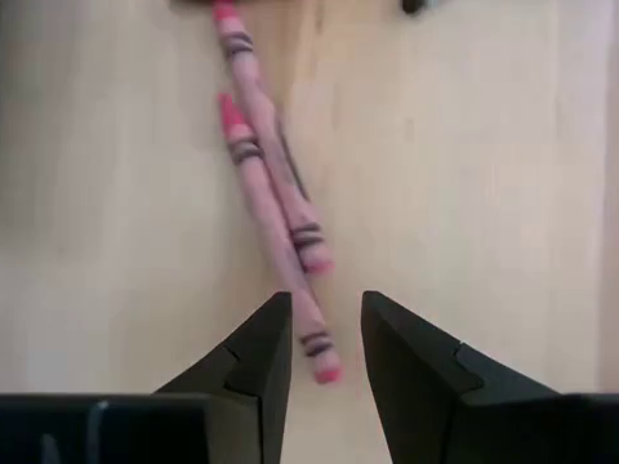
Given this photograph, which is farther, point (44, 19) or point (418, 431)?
point (44, 19)

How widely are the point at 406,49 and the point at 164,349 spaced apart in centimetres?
12.2

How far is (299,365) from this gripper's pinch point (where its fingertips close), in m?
0.030

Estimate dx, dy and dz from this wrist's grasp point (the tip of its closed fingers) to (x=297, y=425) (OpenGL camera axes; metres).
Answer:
(-0.009, -0.040, -0.017)

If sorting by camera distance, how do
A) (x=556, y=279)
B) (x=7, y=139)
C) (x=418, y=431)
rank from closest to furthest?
(x=418, y=431) → (x=7, y=139) → (x=556, y=279)

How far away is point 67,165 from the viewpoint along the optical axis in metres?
0.121

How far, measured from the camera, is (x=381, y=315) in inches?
3.56

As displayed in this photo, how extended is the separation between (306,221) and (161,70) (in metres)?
0.064

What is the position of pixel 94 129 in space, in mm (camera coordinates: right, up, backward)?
(-65, 31, -123)

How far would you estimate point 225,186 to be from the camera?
0.127 m

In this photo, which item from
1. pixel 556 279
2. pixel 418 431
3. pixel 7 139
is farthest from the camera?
pixel 556 279

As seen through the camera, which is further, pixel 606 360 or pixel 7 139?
pixel 606 360

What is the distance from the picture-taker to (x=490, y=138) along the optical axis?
14.0 cm

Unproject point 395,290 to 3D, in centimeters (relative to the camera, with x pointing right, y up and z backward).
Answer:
(2.7, -1.9, -13.3)

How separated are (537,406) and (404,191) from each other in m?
0.096

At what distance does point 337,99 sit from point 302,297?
0.063 meters

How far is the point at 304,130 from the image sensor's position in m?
0.131

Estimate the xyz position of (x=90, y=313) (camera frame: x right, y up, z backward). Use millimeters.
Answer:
(-65, -24, -120)

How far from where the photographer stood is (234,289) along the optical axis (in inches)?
4.96

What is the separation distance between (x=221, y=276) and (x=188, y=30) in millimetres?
77

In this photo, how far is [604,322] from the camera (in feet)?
0.467

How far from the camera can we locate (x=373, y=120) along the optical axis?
134 mm

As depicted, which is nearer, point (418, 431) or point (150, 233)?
point (418, 431)

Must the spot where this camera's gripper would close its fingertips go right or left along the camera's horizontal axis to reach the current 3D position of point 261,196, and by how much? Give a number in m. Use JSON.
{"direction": "left", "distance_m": 0.020}

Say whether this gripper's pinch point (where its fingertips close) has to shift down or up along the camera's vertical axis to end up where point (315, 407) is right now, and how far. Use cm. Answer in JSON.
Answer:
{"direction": "down", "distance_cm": 3.5}

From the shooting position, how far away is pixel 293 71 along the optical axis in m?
0.132
